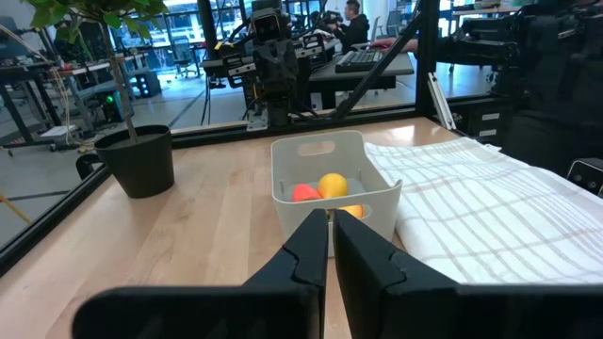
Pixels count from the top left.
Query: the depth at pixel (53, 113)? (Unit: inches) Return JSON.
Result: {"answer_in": 140.4}
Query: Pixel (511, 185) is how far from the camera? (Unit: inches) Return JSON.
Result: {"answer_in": 15.6}
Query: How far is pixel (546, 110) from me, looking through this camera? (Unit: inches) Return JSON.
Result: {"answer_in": 29.3}
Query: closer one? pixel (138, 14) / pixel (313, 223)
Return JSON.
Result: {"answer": "pixel (313, 223)"}
